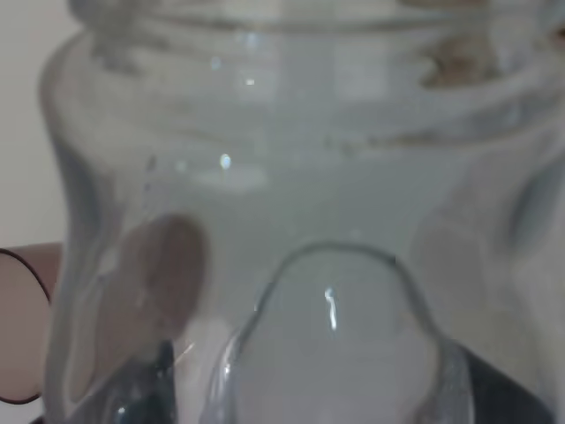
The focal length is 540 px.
Operator: So how far away from us is the spot at [21, 186] in this picture?
A. 12.8cm B. 20.1cm C. 31.8cm
Robot: C
Operator: What distance separates the spot at [116, 50] from the camera?
A. 28.1cm B. 58.9cm
Robot: A
Operator: In this picture, how far from the camera is the spot at [35, 152]?
A. 12.0cm B. 19.3cm C. 31.1cm D. 50.0cm
Robot: C
Operator: So how far away from us is the spot at [91, 68] in this picture?
A. 48.7cm B. 83.6cm C. 28.3cm
Robot: C
Operator: Quick sanity check: the spot at [30, 70] more than 74cm out from the camera?
A. No B. Yes
Robot: A
Operator: How far apart are the spot at [30, 70] and the spot at [35, 152] in real space, point to point?
A. 4.7cm B. 2.6cm
Robot: A
